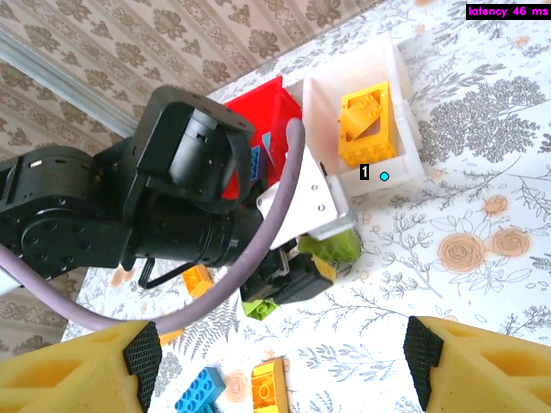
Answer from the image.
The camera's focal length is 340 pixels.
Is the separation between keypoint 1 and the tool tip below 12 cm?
no
